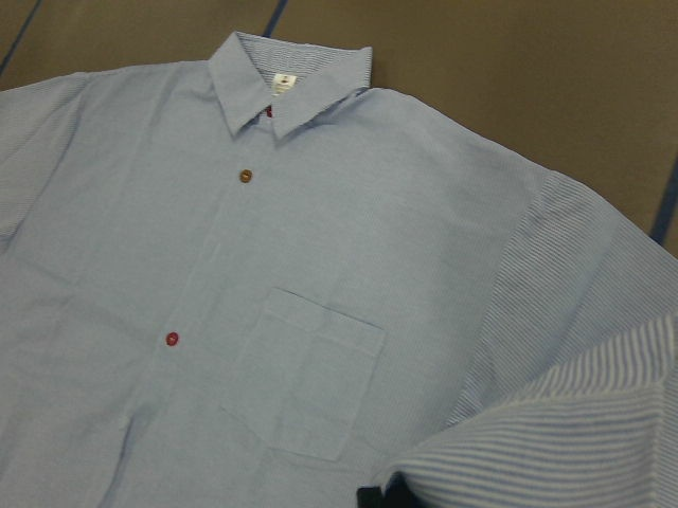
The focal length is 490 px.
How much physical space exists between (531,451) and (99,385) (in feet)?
1.177

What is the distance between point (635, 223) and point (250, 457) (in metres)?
0.317

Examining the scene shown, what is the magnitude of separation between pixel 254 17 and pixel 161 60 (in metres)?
0.115

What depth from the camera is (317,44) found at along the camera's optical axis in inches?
18.14

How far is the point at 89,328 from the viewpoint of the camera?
1.456 ft

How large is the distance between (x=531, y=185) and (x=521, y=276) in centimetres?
6.9

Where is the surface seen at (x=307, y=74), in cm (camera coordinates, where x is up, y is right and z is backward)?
(16.0, -2.9, -44.1)

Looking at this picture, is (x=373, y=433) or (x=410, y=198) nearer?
(x=373, y=433)

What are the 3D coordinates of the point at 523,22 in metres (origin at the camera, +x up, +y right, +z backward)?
(0.191, 0.152, -0.406)

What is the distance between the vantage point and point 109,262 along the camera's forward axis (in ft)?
1.516

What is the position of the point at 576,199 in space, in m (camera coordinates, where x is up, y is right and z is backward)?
(0.037, 0.165, -0.342)

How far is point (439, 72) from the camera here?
413 mm

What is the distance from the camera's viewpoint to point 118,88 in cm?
53.4

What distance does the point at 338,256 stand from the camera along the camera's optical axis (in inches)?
15.15

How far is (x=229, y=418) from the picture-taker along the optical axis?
37.2 cm

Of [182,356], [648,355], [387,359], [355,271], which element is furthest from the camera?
[182,356]

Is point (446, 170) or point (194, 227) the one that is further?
point (194, 227)

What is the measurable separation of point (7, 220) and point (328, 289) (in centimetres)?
37.9

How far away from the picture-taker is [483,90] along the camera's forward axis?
0.396 metres

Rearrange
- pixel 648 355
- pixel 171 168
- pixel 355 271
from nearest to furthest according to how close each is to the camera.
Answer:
pixel 648 355, pixel 355 271, pixel 171 168

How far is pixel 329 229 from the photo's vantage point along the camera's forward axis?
0.395 metres

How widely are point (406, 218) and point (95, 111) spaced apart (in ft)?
1.249

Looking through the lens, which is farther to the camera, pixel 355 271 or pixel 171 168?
pixel 171 168
